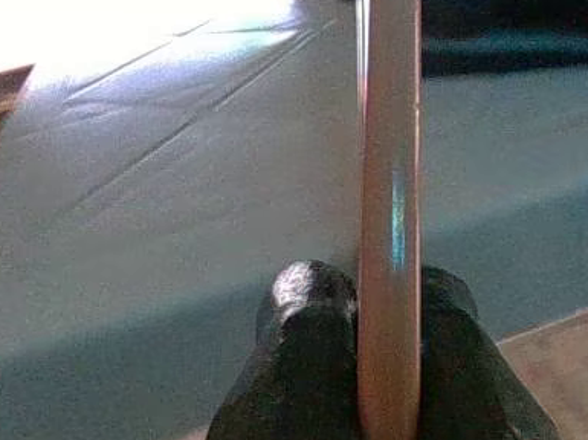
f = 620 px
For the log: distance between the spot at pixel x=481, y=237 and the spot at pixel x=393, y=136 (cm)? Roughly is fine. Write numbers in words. eight centimetres
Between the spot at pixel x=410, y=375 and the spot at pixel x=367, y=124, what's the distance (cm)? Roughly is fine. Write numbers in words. three centimetres
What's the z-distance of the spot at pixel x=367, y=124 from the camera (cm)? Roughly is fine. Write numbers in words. eight centimetres
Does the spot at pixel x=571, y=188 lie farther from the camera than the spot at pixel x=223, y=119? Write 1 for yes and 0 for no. 0
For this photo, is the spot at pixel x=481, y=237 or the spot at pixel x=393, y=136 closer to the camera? the spot at pixel x=393, y=136
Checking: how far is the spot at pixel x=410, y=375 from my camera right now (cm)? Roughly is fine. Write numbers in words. six centimetres
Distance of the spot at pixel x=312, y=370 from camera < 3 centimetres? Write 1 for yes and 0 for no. 0
